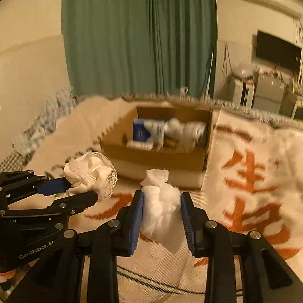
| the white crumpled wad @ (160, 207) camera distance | 11 cm |
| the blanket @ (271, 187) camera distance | 26 cm |
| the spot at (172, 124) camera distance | 38 cm |
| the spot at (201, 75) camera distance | 191 cm |
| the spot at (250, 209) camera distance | 24 cm |
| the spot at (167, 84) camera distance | 219 cm |
